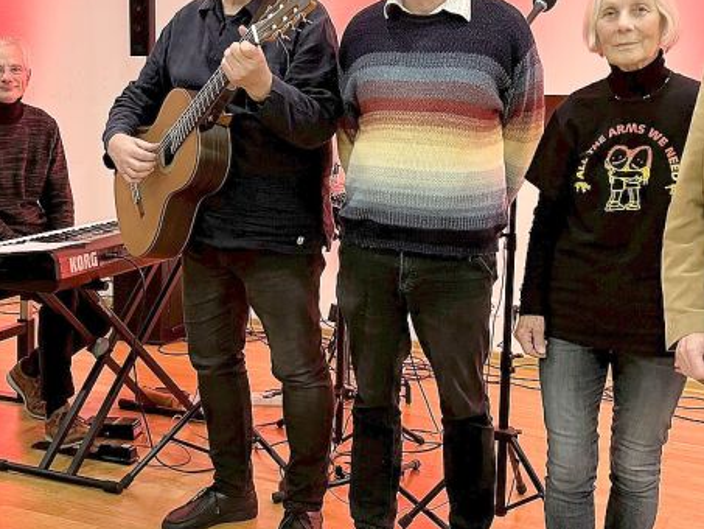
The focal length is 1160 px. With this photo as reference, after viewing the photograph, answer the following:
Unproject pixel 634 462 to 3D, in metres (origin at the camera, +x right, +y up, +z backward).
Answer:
(0.55, -0.39, -2.31)

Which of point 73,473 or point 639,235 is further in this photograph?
point 73,473

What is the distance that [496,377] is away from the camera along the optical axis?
4.76 m

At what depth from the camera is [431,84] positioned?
2425 mm

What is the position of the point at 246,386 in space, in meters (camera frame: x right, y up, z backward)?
(-0.29, -0.33, -3.13)

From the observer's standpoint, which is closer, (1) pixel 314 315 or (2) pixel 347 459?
(1) pixel 314 315

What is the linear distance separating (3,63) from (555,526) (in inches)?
98.1

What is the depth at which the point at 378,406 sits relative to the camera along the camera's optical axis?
2673 millimetres

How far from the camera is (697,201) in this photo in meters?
1.99

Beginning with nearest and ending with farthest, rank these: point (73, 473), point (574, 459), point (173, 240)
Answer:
point (574, 459)
point (173, 240)
point (73, 473)

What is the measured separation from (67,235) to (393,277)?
149 centimetres

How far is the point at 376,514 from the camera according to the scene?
9.17ft

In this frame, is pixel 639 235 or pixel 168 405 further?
pixel 168 405

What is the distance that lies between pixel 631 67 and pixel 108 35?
157 inches

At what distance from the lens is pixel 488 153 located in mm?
2472

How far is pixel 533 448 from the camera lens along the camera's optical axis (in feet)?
13.1

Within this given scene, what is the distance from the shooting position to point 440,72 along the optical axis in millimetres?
2423

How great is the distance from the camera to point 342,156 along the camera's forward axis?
8.97 feet

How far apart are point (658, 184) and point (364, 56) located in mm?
711

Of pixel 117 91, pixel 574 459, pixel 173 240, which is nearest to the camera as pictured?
pixel 574 459

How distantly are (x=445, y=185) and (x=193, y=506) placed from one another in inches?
49.3

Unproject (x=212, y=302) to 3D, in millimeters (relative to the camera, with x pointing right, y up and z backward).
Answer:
(-361, -98, -2967)

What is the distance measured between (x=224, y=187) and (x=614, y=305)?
102 centimetres
